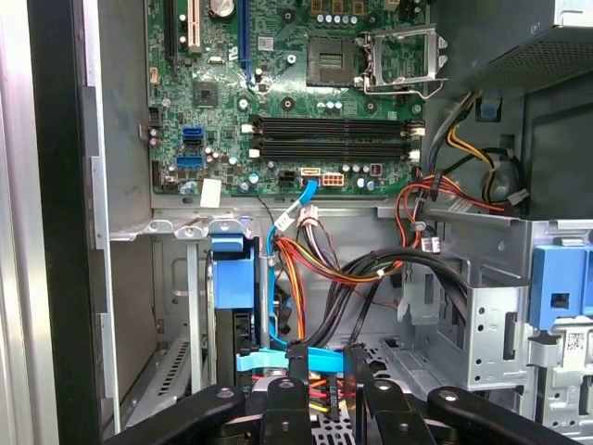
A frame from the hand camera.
Q: From the camera's point of view, is pixel (471, 159) or the disk at (234, 284) farther away?
a. pixel (471, 159)
b. the disk at (234, 284)
A: a
Q: From the camera's point of view, is pixel (35, 228) or pixel (126, 351) farther away?
a. pixel (35, 228)
b. pixel (126, 351)
A: a
Q: From the camera's point of view, is pixel (352, 330) or pixel (574, 168) farther away?
a. pixel (352, 330)
b. pixel (574, 168)
A: a
Q: Give me the depth of pixel (310, 94).
a. 338 mm
b. 545 mm
c. 209 mm
A: a
Q: I'm checking: pixel (420, 292) further than 200 mm from the camera?
a. No
b. Yes
A: b
Q: Find the real distance, not the image one, between the disk at (234, 284) and pixel (310, 94).
a. 211 mm
b. 103 mm
c. 434 mm
A: a
